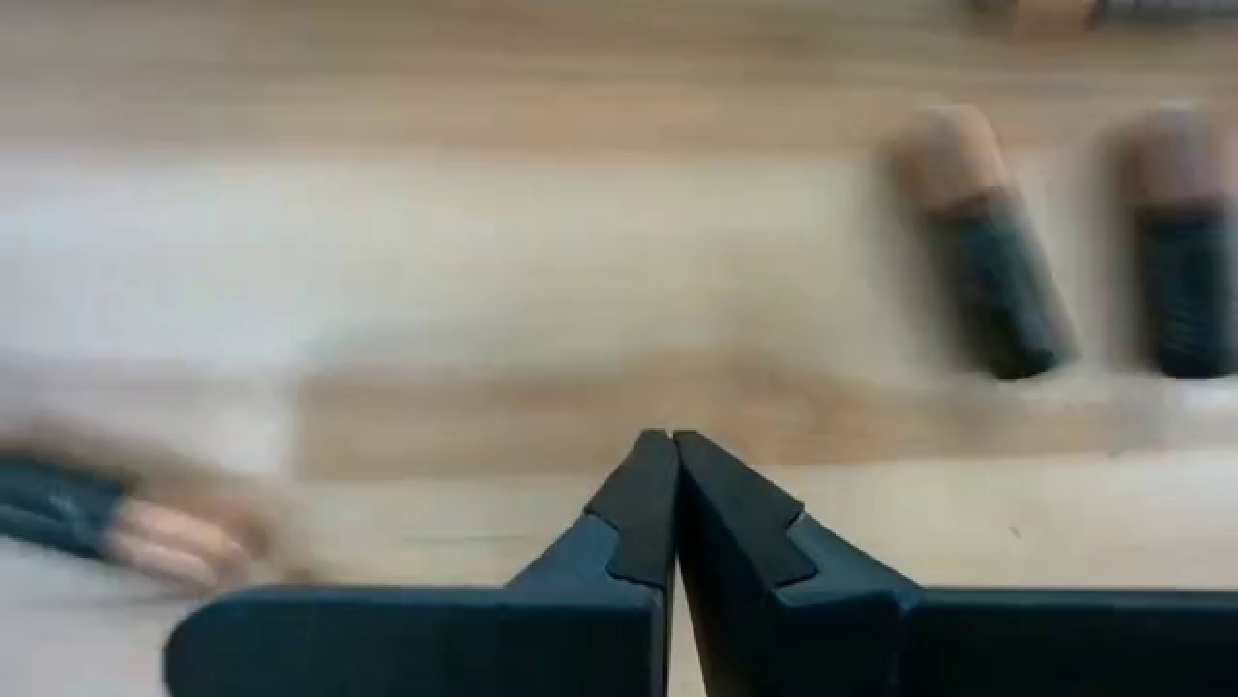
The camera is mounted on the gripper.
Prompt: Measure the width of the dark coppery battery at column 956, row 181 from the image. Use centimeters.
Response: roughly 1.9 centimeters

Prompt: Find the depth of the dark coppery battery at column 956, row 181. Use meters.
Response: 0.123 meters or so.

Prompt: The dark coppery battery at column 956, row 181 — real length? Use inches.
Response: Probably 2.2 inches.

